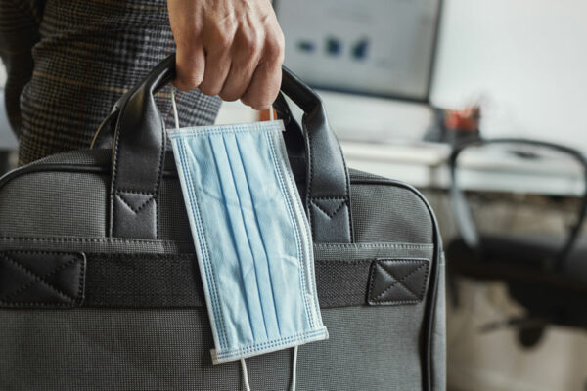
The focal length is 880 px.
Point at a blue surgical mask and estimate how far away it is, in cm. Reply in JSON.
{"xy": [249, 238], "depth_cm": 65.4}
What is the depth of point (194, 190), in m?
0.64
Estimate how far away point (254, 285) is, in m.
0.65
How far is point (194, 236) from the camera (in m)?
0.64
